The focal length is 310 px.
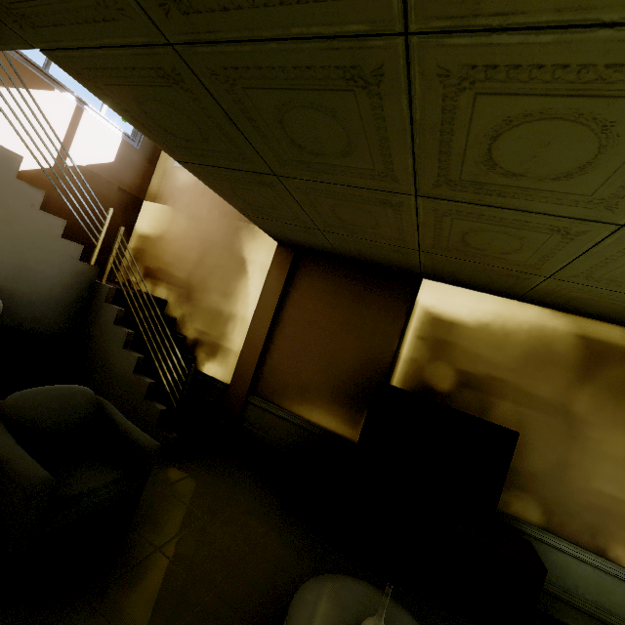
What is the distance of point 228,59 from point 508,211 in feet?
5.17

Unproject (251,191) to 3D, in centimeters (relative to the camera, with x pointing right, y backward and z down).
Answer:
(-54, -275, -106)

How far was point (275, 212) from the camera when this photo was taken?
3086 millimetres

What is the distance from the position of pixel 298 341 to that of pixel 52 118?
4.34 metres

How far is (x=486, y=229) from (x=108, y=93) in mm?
2481

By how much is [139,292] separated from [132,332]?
100cm

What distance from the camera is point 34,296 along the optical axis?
3.61 m

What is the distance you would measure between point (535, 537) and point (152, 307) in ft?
17.7

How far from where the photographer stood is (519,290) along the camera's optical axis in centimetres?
299

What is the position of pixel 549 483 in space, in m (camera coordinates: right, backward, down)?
(2.30, -3.04, 1.67)

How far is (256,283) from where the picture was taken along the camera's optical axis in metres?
4.49

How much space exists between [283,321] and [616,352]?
11.7 feet

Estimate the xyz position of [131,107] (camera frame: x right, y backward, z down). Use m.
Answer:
(-1.15, -1.98, -1.29)

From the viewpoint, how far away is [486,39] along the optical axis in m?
0.90

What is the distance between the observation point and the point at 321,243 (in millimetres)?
3672

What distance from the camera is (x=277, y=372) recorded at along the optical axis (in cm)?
418

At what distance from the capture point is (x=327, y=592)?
1.89 metres

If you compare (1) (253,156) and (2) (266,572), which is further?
(2) (266,572)

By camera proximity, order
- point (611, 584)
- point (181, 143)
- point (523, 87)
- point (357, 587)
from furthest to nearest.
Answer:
point (611, 584)
point (181, 143)
point (357, 587)
point (523, 87)

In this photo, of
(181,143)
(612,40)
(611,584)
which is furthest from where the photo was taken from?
(611,584)

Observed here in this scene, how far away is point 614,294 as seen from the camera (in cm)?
235

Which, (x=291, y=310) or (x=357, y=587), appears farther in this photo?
(x=291, y=310)

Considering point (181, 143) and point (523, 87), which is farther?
point (181, 143)
